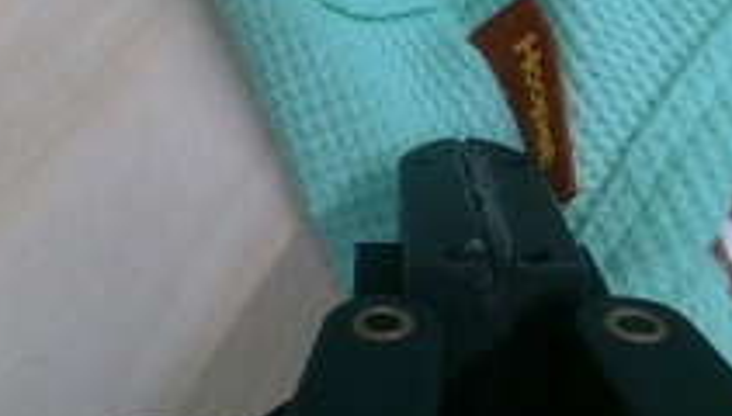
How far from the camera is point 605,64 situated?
9.5 centimetres

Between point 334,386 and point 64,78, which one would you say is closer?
point 334,386

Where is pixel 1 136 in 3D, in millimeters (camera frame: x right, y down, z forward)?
(-55, -11, 116)

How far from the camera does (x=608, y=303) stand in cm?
7.3

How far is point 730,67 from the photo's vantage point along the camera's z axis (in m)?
0.095

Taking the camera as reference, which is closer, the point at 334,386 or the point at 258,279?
the point at 334,386

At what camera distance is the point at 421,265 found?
76mm

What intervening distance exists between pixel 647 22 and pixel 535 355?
48 mm

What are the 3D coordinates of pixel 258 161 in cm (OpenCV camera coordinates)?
(-1.6, -0.7, 11.7)

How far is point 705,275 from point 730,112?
0.021 meters

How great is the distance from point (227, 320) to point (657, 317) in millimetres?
61

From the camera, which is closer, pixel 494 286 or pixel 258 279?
pixel 494 286

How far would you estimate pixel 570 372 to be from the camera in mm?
72

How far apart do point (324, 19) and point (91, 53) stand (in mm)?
42

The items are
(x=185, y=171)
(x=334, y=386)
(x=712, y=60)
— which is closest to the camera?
(x=334, y=386)

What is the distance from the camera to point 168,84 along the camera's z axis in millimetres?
120

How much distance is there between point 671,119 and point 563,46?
17 mm

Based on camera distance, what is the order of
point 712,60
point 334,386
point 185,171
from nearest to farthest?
point 334,386, point 712,60, point 185,171

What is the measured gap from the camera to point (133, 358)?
0.108 metres

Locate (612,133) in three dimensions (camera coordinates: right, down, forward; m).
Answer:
(0.032, -0.010, 0.095)

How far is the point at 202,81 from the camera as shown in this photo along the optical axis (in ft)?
0.395

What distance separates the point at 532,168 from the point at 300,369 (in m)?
0.044

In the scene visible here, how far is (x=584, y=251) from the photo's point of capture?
0.085 meters
